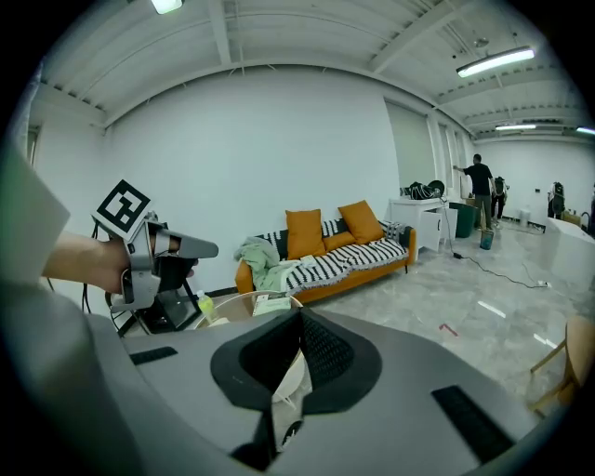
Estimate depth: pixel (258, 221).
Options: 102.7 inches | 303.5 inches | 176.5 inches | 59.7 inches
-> 59.7 inches
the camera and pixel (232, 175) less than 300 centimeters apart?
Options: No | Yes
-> Yes
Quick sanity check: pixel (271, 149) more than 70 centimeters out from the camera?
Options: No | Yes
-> Yes
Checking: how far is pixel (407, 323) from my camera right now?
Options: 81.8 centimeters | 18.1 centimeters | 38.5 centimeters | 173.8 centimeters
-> 81.8 centimeters
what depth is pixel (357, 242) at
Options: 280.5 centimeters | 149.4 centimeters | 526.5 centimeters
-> 149.4 centimeters
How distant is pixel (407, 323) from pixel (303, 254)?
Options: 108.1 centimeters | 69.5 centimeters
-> 108.1 centimeters
